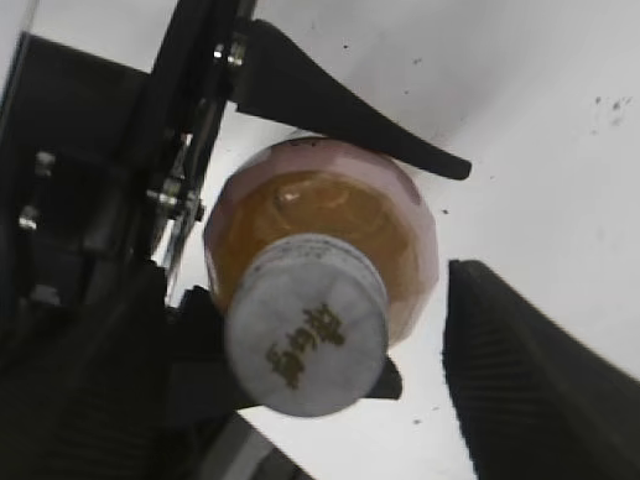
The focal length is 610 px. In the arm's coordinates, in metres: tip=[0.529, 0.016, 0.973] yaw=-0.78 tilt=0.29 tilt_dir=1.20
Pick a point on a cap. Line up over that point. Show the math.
Cap: pixel (305, 340)
Where the gripper would land: (309, 309)
Gap right in the picture ≈ 0.001 m
Gap up in the picture ≈ 0.001 m
Picture right, in the arm's axes = (cos(yaw), sin(yaw)) = (cos(-0.78), sin(-0.78)) = (0.711, -0.703)
Picture up, in the arm's axes = (-sin(yaw), cos(yaw)) = (0.703, 0.711)
Move = gap right · picture right + gap up · picture up = 0.001 · (0.711, -0.703) + 0.001 · (0.703, 0.711) = (0.001, 0.000) m
Target = tip + move = (0.529, 0.016) + (0.001, 0.000) = (0.530, 0.016) m
Distance to move = √(0.001² + 0.000²) = 0.001 m
Lined up to begin with (within 0.02 m)? 0.001 < 0.02, so yes
